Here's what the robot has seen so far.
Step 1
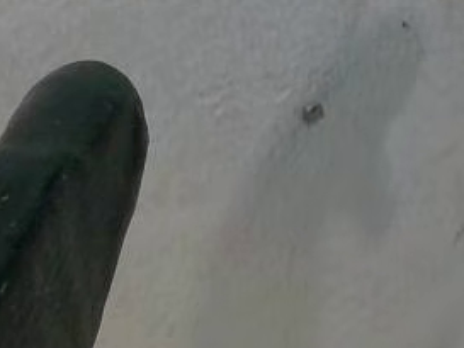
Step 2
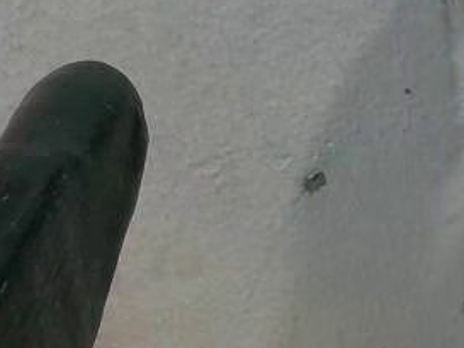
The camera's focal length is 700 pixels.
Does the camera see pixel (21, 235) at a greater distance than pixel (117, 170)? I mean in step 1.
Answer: No
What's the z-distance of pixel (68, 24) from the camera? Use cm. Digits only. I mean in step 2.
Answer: 18.5
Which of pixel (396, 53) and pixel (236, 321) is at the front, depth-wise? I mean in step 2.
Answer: pixel (396, 53)
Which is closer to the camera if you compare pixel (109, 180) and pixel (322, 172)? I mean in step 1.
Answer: pixel (109, 180)
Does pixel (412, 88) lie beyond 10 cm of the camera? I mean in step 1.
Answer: Yes
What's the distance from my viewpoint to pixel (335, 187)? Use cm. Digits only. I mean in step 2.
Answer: 21.6
